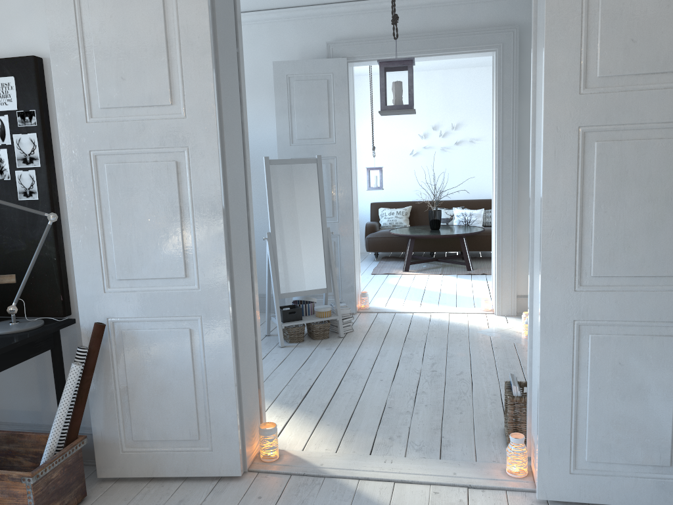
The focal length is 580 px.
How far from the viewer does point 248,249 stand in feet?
8.98

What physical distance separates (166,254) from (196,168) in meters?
0.39

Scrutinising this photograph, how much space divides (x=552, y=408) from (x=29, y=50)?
106 inches

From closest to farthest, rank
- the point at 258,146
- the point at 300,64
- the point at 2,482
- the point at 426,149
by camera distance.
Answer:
the point at 2,482, the point at 300,64, the point at 258,146, the point at 426,149

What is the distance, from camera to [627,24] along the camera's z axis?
6.61 feet

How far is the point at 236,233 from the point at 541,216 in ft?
4.21

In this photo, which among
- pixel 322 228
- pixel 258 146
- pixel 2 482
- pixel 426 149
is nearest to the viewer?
pixel 2 482

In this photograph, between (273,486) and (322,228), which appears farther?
(322,228)

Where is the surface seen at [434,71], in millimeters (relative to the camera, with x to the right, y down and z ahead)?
(1501, -2930, 8903)

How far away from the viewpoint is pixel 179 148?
241 centimetres

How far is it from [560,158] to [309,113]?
11.3ft

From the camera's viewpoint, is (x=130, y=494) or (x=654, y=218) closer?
(x=654, y=218)

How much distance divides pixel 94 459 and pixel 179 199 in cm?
139

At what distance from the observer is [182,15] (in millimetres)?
2321

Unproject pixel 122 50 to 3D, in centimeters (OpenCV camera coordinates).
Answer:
(-86, -86, 235)

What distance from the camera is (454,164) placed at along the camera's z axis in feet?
29.8

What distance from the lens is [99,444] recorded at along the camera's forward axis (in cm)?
264

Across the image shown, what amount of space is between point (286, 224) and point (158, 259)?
2272mm

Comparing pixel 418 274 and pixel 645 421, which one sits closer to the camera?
pixel 645 421

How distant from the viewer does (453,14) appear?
16.5ft

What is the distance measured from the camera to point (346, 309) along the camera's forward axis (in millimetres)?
4898

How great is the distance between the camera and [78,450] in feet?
8.15

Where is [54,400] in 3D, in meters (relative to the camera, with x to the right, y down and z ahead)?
(-1.38, 0.67, 2.86)
